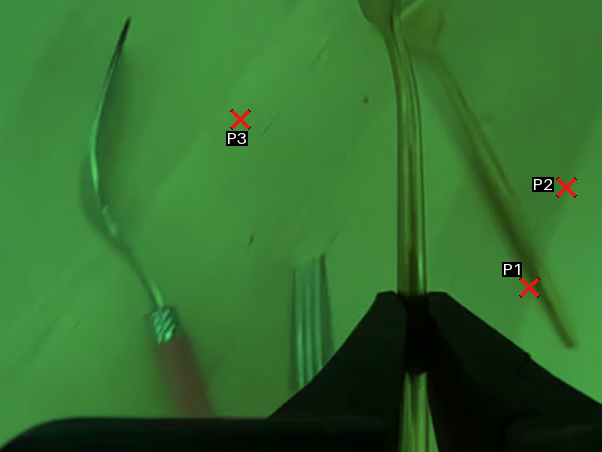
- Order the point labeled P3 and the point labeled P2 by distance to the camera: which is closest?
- The point labeled P3.
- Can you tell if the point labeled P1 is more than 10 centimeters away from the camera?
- Yep.
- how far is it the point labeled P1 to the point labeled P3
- Approximately 13 centimeters.
